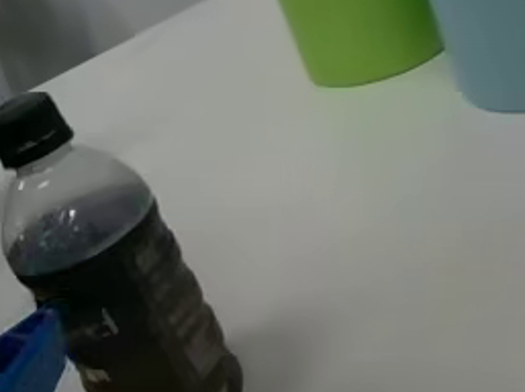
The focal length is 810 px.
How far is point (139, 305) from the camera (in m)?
0.35
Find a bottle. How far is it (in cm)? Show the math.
Location: (127, 307)
Edges: (41, 305), (172, 237)
Size in pixels = √((172 − 41)² + (305 − 237)²) = 148 px
Real size ≈ 6.2 cm
Distance = focal length × real size / size in pixels = 810 × 6.2 / 148 = 33.9 cm
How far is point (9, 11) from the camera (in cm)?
235.8
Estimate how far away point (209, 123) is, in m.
0.76
